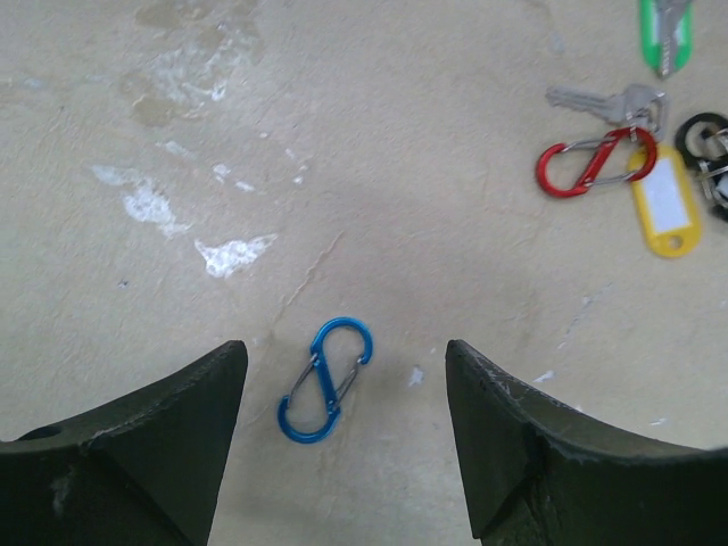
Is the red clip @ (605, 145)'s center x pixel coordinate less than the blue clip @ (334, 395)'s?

no

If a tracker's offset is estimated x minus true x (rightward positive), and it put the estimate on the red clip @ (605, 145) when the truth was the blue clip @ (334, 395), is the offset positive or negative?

positive

